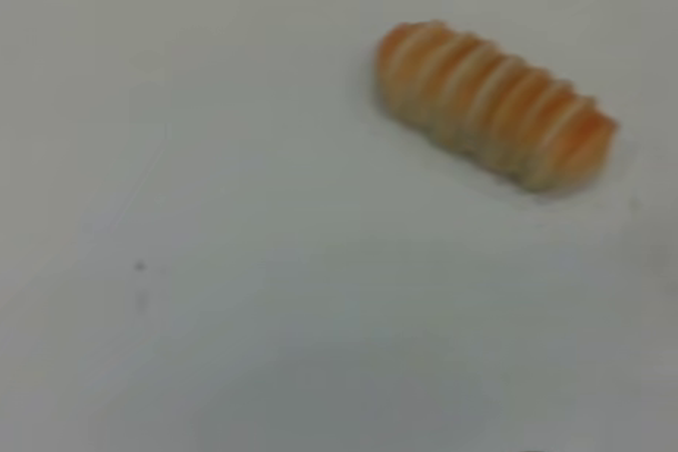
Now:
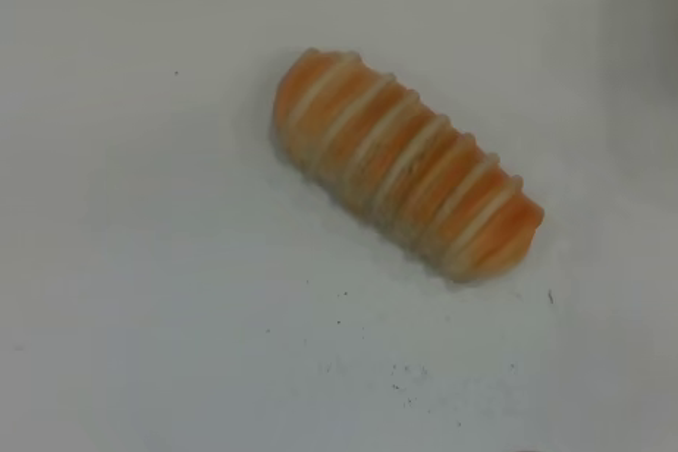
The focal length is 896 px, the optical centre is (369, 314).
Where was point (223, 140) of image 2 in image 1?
[332, 107]
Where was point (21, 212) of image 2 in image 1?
[170, 171]
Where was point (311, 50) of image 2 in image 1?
[402, 23]
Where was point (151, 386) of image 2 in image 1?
[281, 296]
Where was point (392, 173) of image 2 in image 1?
[476, 98]
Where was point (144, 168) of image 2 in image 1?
[268, 132]
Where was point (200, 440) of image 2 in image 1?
[324, 337]
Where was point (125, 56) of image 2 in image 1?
[250, 54]
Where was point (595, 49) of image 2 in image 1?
[648, 13]
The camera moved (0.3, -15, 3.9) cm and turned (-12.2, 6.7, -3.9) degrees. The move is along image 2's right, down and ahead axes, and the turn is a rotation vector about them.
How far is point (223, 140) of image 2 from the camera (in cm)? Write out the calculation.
Match in image 1: (332, 107)
Lens distortion: small
Without the rotation = (332, 107) rotated by (12.2, -6.7, 3.9) degrees = (241, -118)
Shift in y = -118 − 140 = -258 px
Pixels from centre = -118 − 314 = -432 px
Depth = (focal length × move down − pixels from centre × move ahead) / shift = (896 × (-15) − (-432) × 3.9) / (-258) = (-13440 − (-1684.8)) / (-258) = -11755.2 / (-258) = 45.6 cm
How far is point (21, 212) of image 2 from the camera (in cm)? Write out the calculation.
Match in image 1: (170, 171)
Lens distortion: small
Without the rotation = (170, 171) rotated by (12.2, -6.7, 3.9) degrees = (58, -62)
Shift in y = -62 − 212 = -274 px
Pixels from centre = -62 − 314 = -376 px
Depth = (focal length × move down − pixels from centre × move ahead) / shift = (896 × (-15) − (-376) × 3.9) / (-274) = (-13440 − (-1466.4)) / (-274) = -11973.6 / (-274) = 43.7 cm
